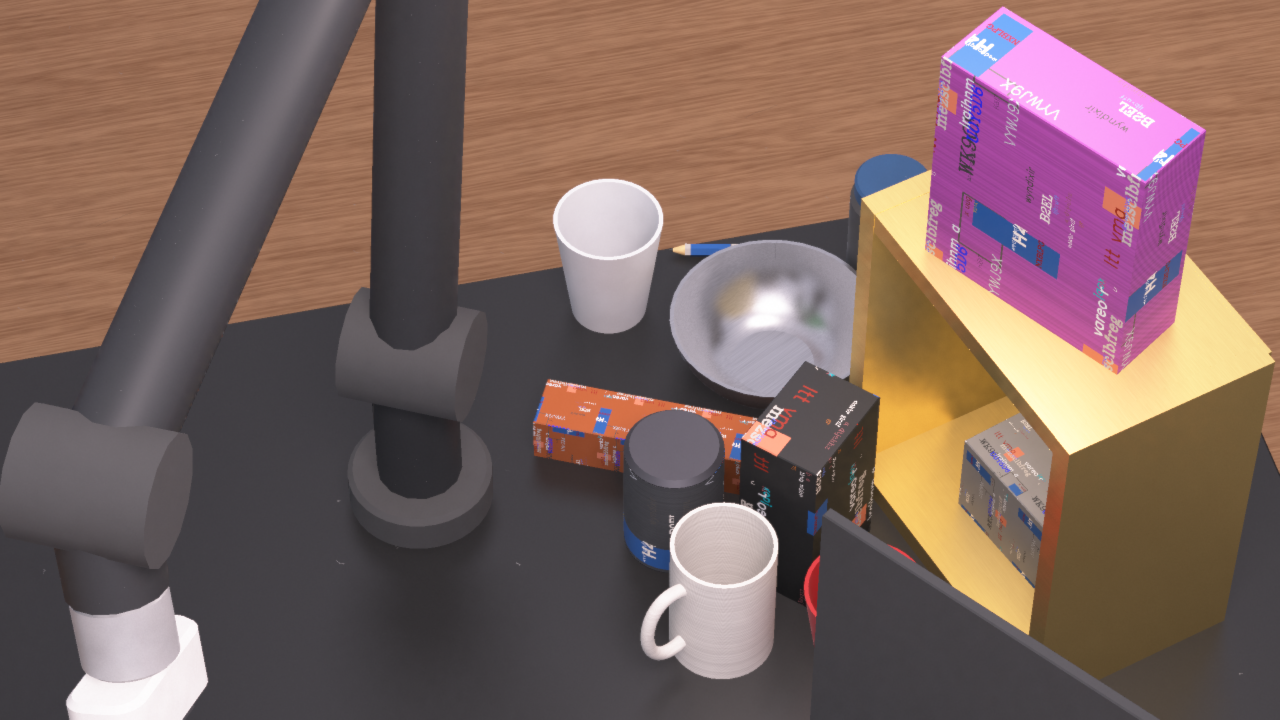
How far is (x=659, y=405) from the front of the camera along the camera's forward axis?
2892 millimetres

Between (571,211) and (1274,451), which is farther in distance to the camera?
(1274,451)

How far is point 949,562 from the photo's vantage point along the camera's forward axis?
2.825 metres

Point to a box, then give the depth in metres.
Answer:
(810, 466), 2.703 metres

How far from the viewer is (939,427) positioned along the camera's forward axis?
9.543ft

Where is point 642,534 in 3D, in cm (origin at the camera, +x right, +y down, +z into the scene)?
(0.2, 12.9, 281.2)

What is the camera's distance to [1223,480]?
2666 millimetres

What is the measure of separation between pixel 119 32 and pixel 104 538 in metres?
2.380

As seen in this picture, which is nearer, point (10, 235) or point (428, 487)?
point (428, 487)

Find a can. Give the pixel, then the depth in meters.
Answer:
[668,479], 2.757 meters

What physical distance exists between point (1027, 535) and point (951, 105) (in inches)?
15.46

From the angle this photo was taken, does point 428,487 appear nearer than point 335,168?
Yes

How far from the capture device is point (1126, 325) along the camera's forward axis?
8.347 feet

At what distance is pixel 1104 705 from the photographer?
89.39 inches

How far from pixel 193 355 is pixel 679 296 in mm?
748

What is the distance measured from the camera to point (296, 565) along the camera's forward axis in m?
2.844

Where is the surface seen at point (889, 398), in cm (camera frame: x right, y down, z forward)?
(18.7, 2.9, 284.8)

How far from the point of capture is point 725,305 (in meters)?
2.987

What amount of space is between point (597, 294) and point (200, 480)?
13.29 inches
